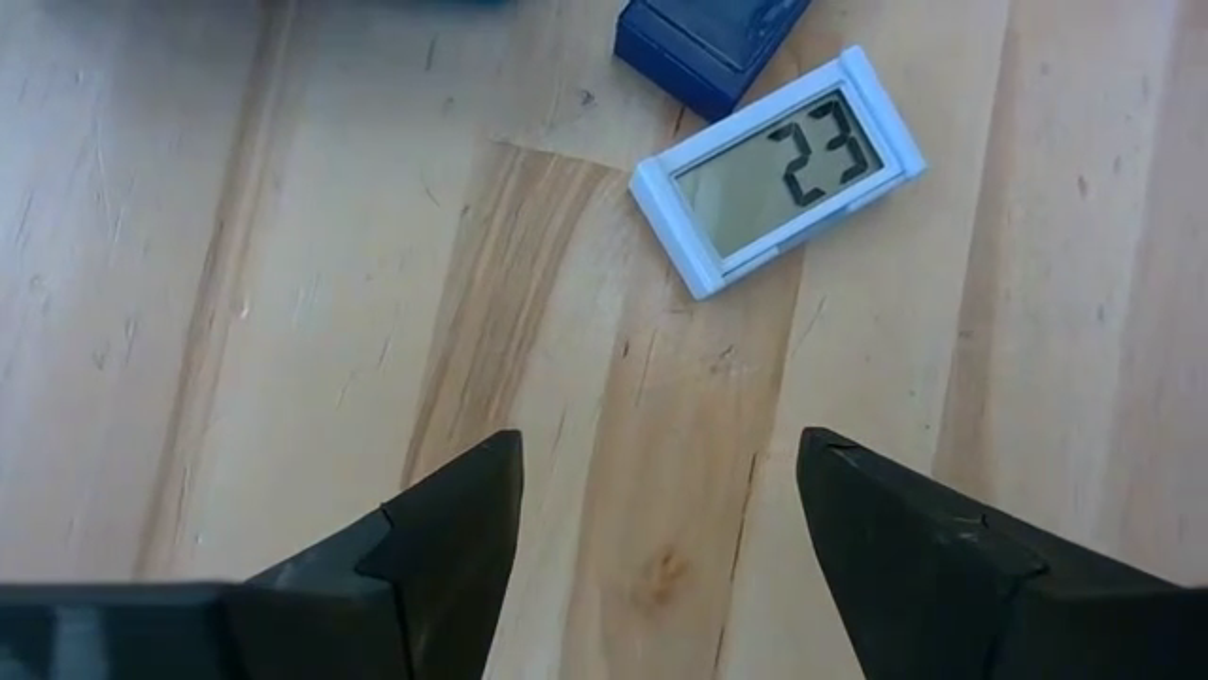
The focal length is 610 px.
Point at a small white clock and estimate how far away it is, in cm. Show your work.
Location: (789, 163)
Edges: (740, 110), (812, 236)
Apparent size = sqrt((812 - 740)^2 + (236 - 110)^2) = 145 px
Actual size ≈ 3.4 cm
Distance from the camera = focal length * actual size / apparent size = 610 * 3.4 / 145 = 14.3 cm
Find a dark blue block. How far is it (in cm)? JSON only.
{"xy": [699, 44], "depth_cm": 14.1}
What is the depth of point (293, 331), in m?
0.147
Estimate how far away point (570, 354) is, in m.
0.152
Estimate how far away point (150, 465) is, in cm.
14.3
